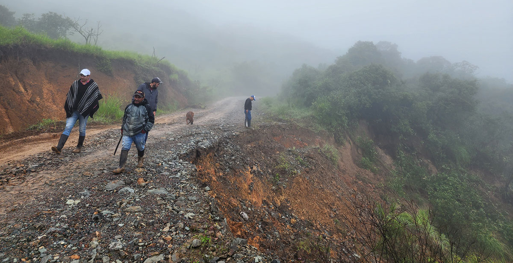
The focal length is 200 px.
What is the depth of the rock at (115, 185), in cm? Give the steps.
Edge pixels: (105, 189), (122, 181)
True size ≈ 35.9 cm
Size in pixels = sqrt((122 - 105)^2 + (189 - 181)^2) = 19 px
Distance = focal length * true size / size in pixels = 200 * 35.9 / 19 = 377.9 cm
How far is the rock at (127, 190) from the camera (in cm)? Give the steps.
Edge pixels: (118, 191), (134, 190)
True size ≈ 29.8 cm
Size in pixels = sqrt((134 - 118)^2 + (191 - 190)^2) = 16 px
Distance = focal length * true size / size in pixels = 200 * 29.8 / 16 = 372.5 cm
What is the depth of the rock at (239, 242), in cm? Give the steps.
Edge pixels: (231, 242), (247, 240)
True size ≈ 25.4 cm
Size in pixels = sqrt((247 - 231)^2 + (242 - 240)^2) = 16 px
Distance = focal length * true size / size in pixels = 200 * 25.4 / 16 = 317.5 cm
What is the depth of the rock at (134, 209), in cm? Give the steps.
Edge pixels: (124, 209), (142, 209)
True size ≈ 29.5 cm
Size in pixels = 142 - 124 = 18 px
Distance = focal length * true size / size in pixels = 200 * 29.5 / 18 = 327.8 cm
